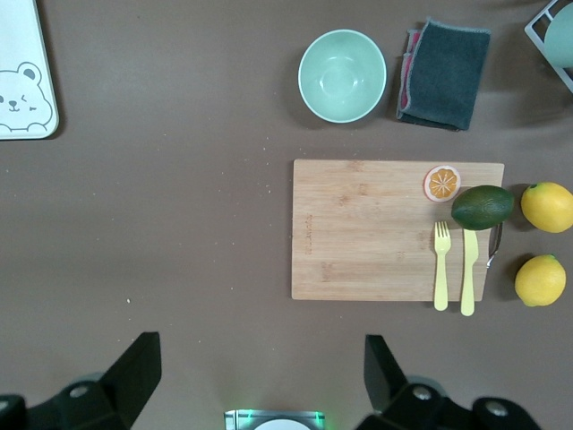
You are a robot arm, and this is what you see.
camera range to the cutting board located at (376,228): 0.560 meters
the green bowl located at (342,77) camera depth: 0.505 meters
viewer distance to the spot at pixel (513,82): 0.517 meters
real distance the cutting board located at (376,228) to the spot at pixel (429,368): 0.300 meters
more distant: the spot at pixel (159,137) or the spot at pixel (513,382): the spot at pixel (513,382)
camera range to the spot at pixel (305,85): 0.490 meters
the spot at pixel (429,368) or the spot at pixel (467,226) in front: the spot at pixel (467,226)
